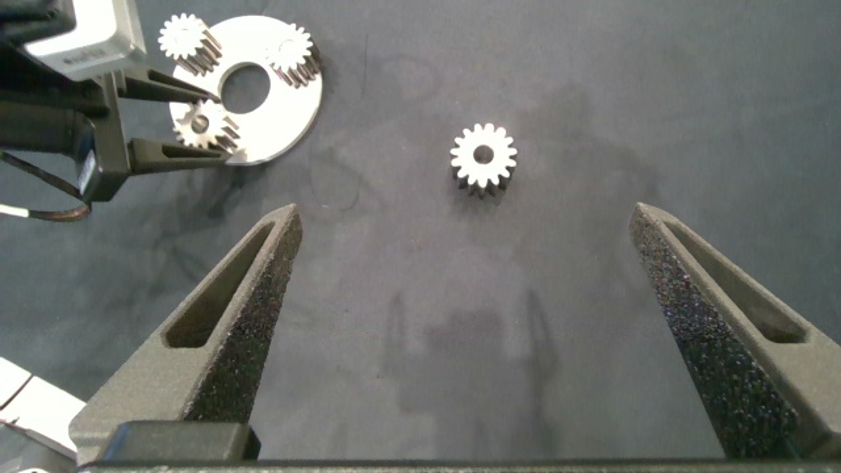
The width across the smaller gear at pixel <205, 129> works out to 1.8 inches.
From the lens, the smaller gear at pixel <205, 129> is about 13.8 inches away.
